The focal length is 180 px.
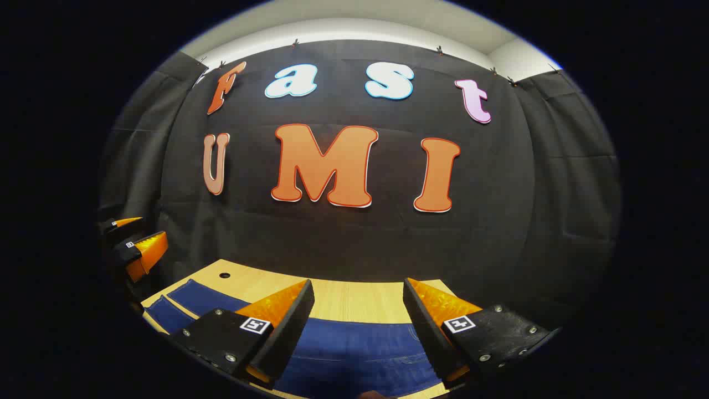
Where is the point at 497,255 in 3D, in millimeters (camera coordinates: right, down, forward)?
(689, 286, 626)

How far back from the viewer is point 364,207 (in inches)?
22.01

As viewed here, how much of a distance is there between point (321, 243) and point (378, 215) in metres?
0.23

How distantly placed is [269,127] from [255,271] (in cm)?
63.0

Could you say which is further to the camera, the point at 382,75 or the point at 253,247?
the point at 253,247

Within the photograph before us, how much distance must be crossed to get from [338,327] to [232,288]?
393 millimetres

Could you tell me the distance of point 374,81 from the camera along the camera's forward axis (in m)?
0.46

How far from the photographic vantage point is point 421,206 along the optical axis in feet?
1.88

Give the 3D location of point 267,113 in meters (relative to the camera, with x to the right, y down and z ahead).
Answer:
(-0.297, -0.345, 0.467)

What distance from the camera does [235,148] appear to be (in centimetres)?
49.1

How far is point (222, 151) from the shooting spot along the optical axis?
0.48m

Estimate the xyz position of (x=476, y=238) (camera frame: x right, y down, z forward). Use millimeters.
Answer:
(521, 167, 628)

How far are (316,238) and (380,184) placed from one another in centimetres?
29.5

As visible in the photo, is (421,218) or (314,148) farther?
(421,218)

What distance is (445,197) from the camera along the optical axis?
1.863ft

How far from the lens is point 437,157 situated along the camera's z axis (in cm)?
53.1

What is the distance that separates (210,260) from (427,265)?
98.4cm

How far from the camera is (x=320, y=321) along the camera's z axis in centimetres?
40.8

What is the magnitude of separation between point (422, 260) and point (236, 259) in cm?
79.5

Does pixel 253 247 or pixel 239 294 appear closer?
pixel 239 294

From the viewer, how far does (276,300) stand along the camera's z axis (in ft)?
0.31
